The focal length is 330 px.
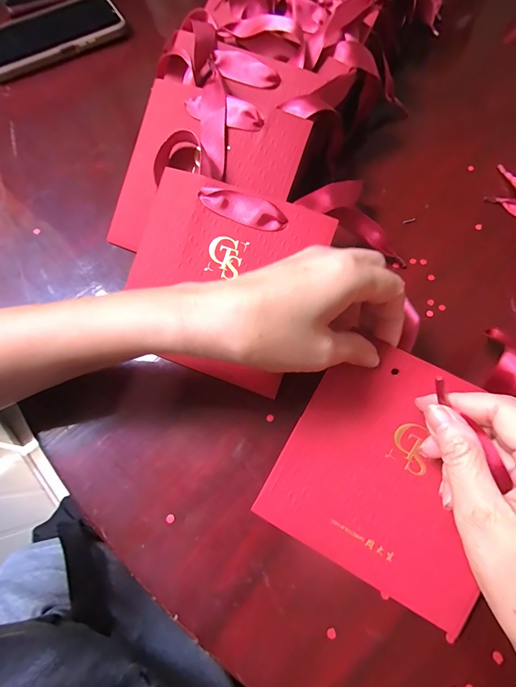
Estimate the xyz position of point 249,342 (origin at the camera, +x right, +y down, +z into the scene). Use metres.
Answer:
(-0.004, -0.001, 0.148)

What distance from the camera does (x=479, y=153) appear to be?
326 millimetres

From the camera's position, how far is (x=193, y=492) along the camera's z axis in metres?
0.228

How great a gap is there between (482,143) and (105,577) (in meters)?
0.567

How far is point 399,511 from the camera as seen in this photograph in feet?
0.684

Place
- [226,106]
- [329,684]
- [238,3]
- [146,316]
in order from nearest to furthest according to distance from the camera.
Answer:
[146,316] → [329,684] → [226,106] → [238,3]

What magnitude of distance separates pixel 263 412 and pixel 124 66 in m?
0.466

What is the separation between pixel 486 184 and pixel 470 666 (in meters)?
0.371

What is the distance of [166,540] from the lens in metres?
0.219

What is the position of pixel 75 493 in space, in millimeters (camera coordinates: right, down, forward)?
(-127, 104, 230)

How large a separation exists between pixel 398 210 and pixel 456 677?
33.8 cm

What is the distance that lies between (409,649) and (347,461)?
0.113m

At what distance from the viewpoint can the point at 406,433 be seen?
8.30 inches

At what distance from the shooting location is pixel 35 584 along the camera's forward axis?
0.314 meters

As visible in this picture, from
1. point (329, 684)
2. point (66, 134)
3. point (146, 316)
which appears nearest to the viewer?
point (146, 316)

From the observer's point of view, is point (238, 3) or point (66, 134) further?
point (66, 134)

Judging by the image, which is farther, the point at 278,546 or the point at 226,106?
the point at 226,106

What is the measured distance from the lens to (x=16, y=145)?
0.339 metres

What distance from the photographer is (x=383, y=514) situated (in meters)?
0.209

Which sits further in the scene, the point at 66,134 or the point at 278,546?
the point at 66,134

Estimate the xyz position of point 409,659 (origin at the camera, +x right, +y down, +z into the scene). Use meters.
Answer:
(0.090, 0.188, 0.196)

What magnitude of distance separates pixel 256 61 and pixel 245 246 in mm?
162

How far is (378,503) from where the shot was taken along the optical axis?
211 mm
